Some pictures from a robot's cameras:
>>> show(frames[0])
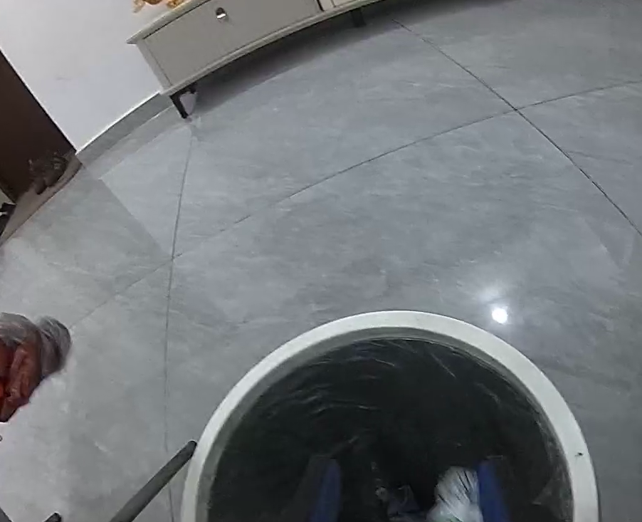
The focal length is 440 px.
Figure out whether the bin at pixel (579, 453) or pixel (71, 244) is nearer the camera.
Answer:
The bin at pixel (579, 453).
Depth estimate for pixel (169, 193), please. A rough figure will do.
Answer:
47 in.
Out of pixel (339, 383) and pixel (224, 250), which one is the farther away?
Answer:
Pixel (224, 250).
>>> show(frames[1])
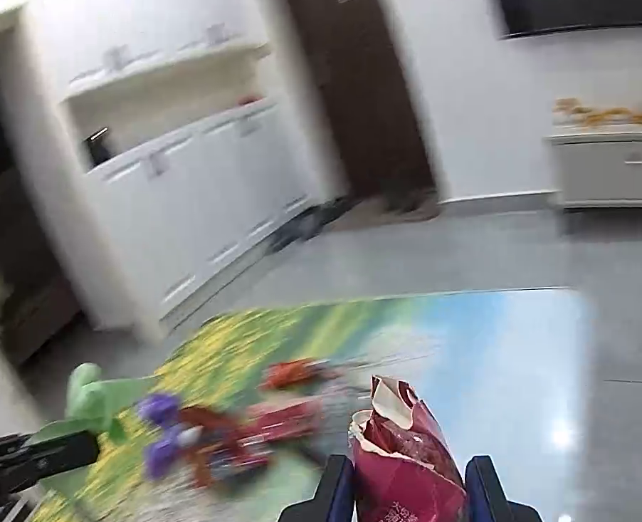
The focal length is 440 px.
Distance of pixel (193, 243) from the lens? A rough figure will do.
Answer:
92 in.
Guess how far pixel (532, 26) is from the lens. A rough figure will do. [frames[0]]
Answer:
45 in.
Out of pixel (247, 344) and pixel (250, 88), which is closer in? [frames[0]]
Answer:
Pixel (247, 344).
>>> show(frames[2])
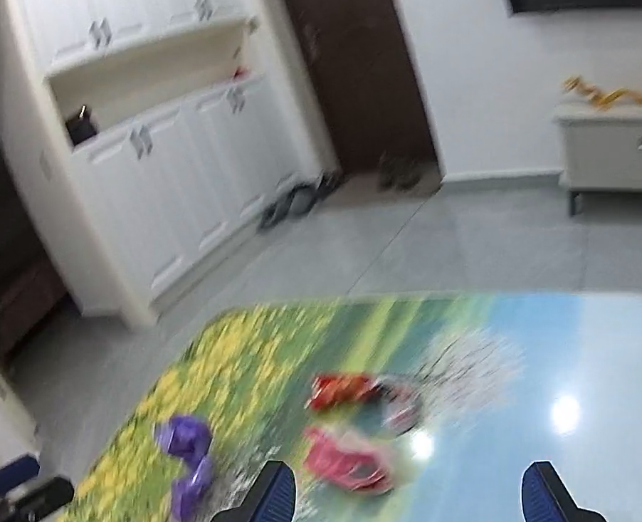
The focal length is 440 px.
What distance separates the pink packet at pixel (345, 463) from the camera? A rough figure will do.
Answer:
11 in.
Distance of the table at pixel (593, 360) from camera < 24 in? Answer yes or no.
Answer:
Yes.
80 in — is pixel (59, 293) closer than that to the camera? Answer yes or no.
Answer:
No.
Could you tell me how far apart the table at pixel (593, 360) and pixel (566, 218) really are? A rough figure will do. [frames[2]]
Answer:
56 in.
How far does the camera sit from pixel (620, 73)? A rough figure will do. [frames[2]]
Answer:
53 in.
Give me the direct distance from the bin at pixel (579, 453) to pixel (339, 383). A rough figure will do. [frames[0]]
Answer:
7 in.
